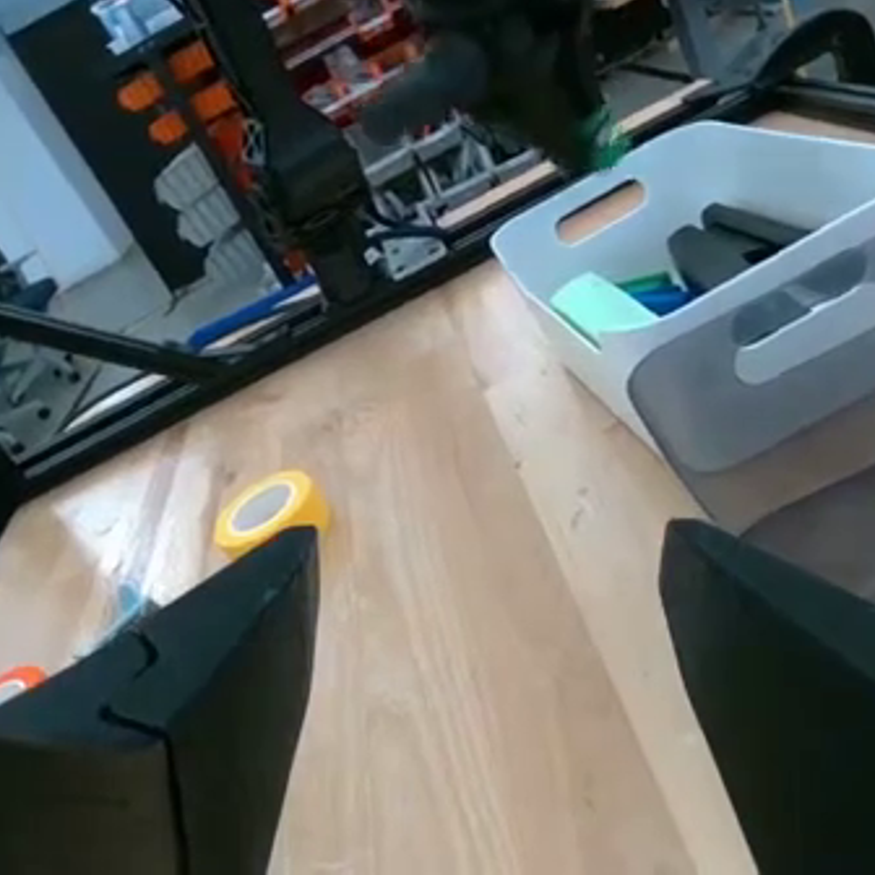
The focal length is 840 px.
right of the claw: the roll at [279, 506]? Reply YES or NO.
NO

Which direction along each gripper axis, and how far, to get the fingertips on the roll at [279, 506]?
left: 8.2 centimeters / down: 16.1 centimeters / forward: 33.0 centimeters

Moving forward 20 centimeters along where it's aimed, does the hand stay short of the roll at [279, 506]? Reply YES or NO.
YES

